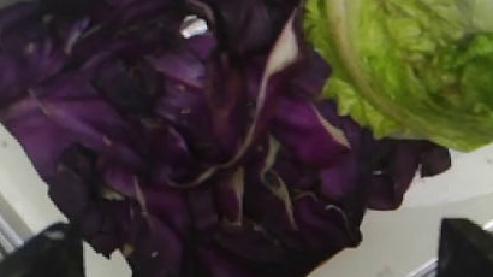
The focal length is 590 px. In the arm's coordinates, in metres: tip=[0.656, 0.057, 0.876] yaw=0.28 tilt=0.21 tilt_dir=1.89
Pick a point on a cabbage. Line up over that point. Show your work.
Cabbage: pixel (197, 168)
Where the gripper would land: (260, 177)
Offset right in the image ≈ -0.019 m
Offset up in the image ≈ 0.006 m
Image right, in the arm's axes = (cos(yaw), sin(yaw)) = (cos(0.28), sin(0.28)) = (0.961, 0.276)
Image up, in the arm's axes = (-sin(yaw), cos(yaw)) = (-0.276, 0.961)
Move = offset right * image right + offset up * image up = -0.019 * (0.961, 0.276) + 0.006 * (-0.276, 0.961) = (-0.020, 0.001) m
Target = tip + move = (0.656, 0.057) + (-0.020, 0.001) = (0.636, 0.058) m
Length of the move = sqrt((-0.020)^2 + 0.001^2) = 0.02002 m
Lined up before the move (within 0.02 m)? 0.02002 >= 0.02, so no
